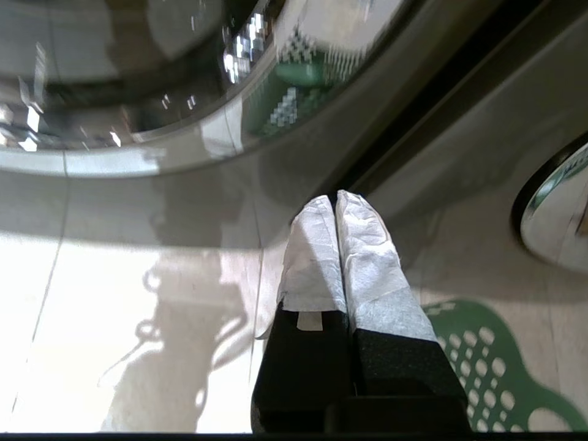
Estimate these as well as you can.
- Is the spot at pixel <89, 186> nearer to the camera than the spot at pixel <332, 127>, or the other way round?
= spot at pixel <332, 127>
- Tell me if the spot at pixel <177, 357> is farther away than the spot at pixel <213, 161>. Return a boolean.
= true
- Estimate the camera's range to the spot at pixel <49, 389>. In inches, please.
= 24.3
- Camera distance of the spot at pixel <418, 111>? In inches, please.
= 12.8
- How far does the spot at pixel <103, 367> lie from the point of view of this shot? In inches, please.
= 25.6
